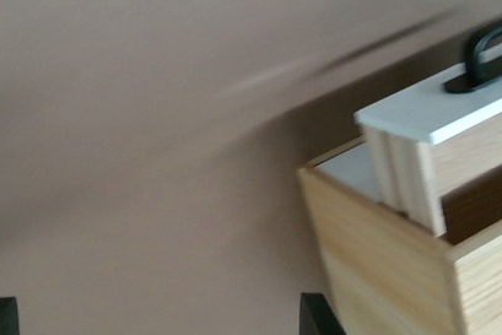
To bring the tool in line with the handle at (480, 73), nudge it right.
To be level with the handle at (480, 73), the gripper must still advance 0.188 meters.
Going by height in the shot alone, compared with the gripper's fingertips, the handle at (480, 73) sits higher.
